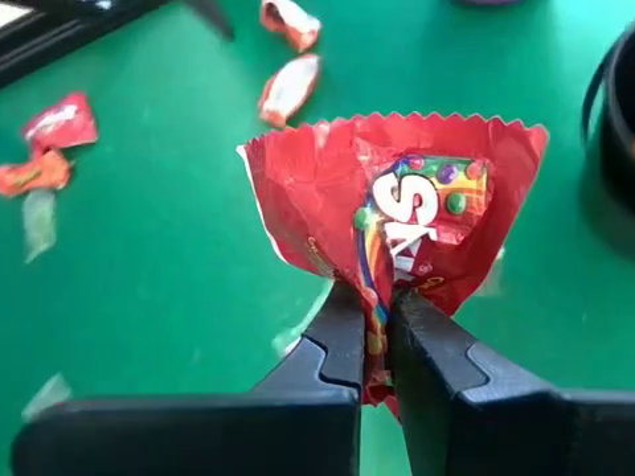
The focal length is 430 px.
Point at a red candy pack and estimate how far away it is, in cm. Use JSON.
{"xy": [392, 191], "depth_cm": 9.3}
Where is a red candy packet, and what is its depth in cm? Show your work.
Pixel: (62, 127)
Edges: (22, 132), (93, 115)
Size in the image = √((93 − 22)² + (132 − 115)²) = 73 px
Physical size ≈ 7.3 cm
Distance from the camera = focal length × physical size / size in the image = 430 × 7.3 / 73 = 43.0 cm
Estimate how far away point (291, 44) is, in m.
0.43
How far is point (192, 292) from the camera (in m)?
0.35
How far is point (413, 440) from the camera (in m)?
0.08
